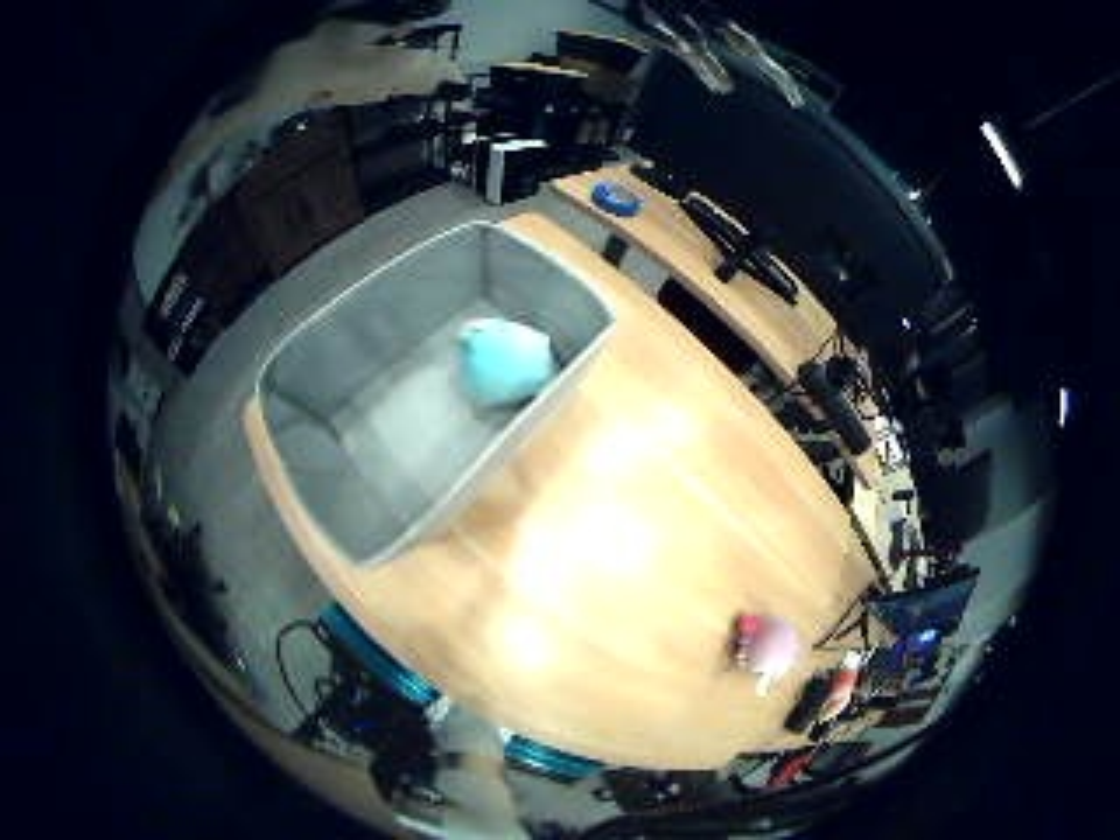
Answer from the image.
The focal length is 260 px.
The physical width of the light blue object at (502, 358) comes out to 4.3 inches.
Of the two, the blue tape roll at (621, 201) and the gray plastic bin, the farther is the blue tape roll.
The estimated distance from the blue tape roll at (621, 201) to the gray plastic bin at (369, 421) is 26.4 inches.
